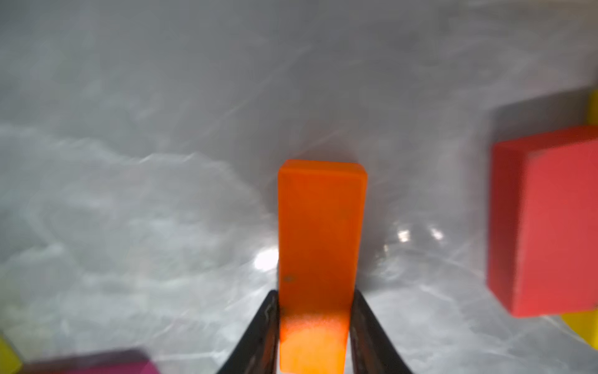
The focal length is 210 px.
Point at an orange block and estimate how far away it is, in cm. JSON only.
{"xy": [320, 189], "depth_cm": 7.1}
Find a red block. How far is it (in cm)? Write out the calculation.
Pixel: (543, 246)
Edge pixels: (542, 133), (542, 314)
Span in the image = 314 − 133 = 181 px
Real span ≈ 6.2 cm
Depth = focal length × real span / span in the image = 210 × 6.2 / 181 = 7.2 cm
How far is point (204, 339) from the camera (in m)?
0.115
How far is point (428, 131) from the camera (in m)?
0.076
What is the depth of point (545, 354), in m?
0.102
